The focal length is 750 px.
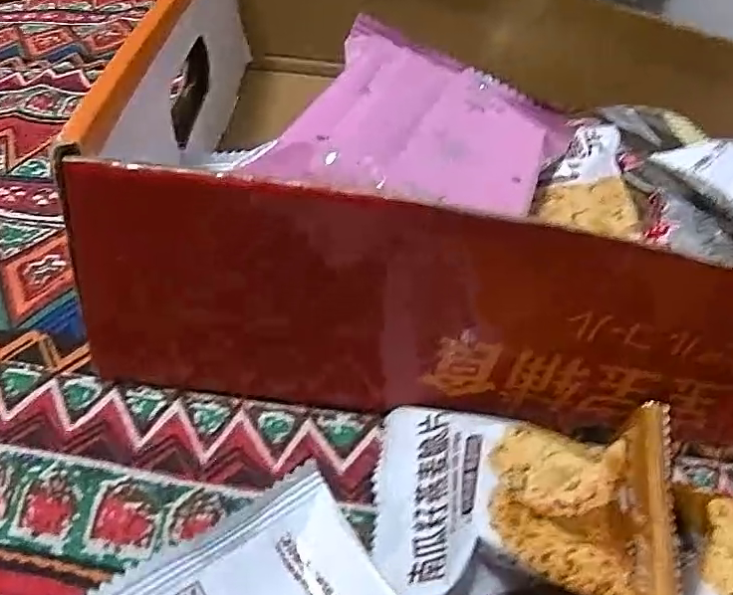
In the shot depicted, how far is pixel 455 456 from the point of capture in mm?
170

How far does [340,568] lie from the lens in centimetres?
14.1

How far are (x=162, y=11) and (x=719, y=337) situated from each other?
18.6cm

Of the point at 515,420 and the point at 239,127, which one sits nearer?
the point at 515,420

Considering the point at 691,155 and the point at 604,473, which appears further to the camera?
the point at 691,155

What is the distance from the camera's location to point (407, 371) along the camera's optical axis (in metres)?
0.184

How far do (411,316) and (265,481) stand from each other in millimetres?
53

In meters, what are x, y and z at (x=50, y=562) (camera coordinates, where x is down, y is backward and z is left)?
(0.058, -0.146, 0.069)

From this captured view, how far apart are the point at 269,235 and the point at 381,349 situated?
4.2 centimetres

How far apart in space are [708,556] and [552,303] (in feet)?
0.223

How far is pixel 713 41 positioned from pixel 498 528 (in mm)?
307

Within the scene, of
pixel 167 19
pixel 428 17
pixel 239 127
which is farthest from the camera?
pixel 428 17

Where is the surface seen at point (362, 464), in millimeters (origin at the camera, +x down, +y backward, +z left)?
(41, -183, 1)

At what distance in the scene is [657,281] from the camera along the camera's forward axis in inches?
6.25

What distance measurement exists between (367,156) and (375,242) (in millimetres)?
32

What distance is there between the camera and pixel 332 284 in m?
0.165

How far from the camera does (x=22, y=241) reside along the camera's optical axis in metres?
0.234

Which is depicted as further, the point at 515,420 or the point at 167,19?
the point at 167,19

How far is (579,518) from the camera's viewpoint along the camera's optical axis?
14.9 centimetres

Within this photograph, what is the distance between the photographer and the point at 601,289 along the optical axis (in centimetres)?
16.1

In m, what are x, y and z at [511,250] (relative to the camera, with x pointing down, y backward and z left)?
(-0.010, -0.156, -0.031)

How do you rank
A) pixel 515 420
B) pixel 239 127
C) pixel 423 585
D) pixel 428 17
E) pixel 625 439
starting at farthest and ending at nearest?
pixel 428 17
pixel 239 127
pixel 515 420
pixel 625 439
pixel 423 585

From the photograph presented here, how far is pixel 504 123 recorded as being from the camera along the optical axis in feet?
0.697
